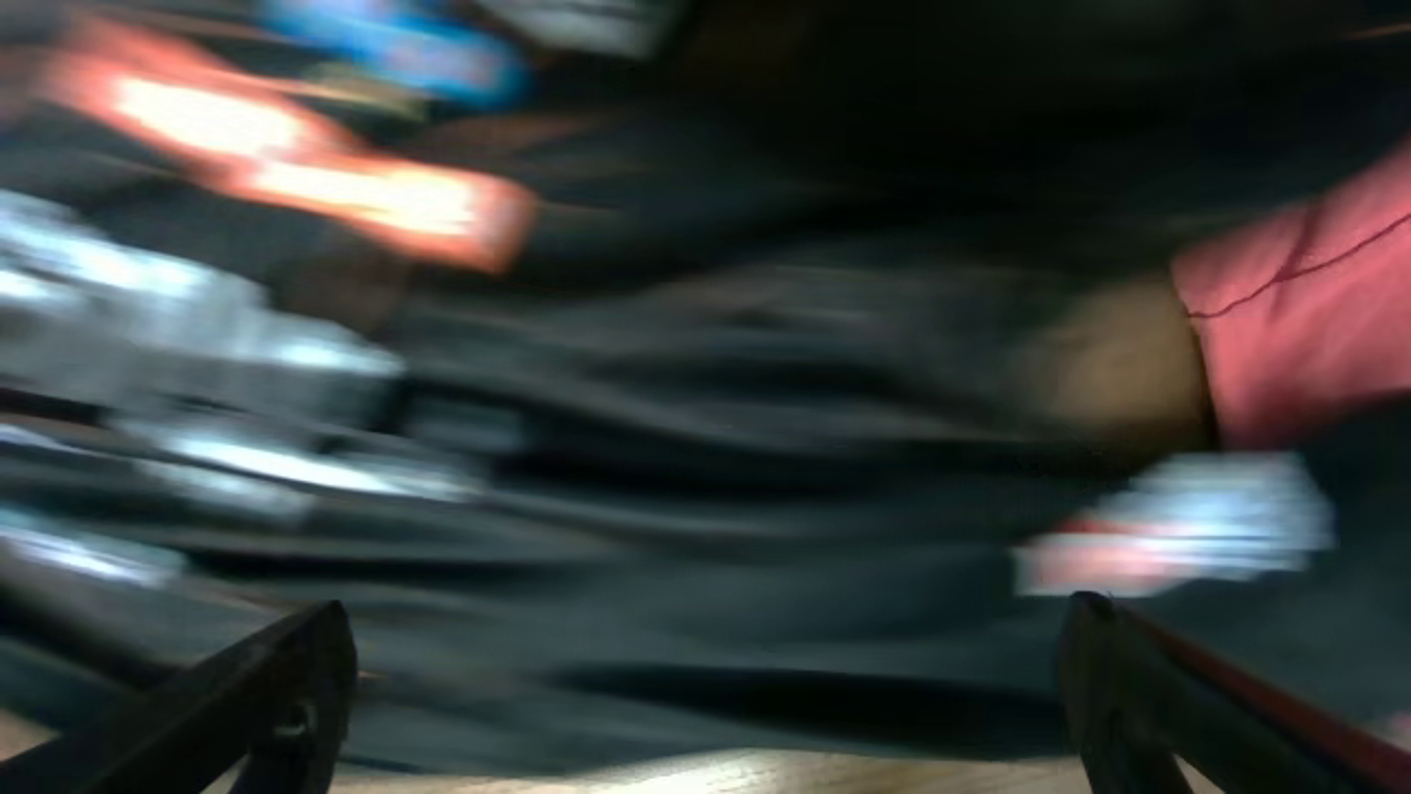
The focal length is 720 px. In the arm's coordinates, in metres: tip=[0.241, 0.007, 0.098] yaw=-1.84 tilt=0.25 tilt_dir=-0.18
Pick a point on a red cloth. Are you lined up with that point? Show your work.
Red cloth: at (1295, 287)
Spot straight below the gripper: (709, 445)
Error right in the picture ≈ 0.148 m
Error up in the picture ≈ 0.046 m
Picture right, in the arm's axes = (cos(yaw), sin(yaw)) = (cos(-1.84), sin(-1.84)) = (-0.266, -0.964)
Picture up, in the arm's axes = (-sin(yaw), cos(yaw)) = (0.964, -0.266)
Move = error right × picture right + error up × picture up = 0.148 × (-0.266, -0.964) + 0.046 × (0.964, -0.266) = (0.005, -0.155) m
New position = tip + move = (0.241, 0.007) + (0.005, -0.155) = (0.246, -0.148) m
Length of the move = √(0.005² + (-0.155)²) = 0.155 m
Lined up (within 0.02 m)? 0.155 ≥ 0.02, so no
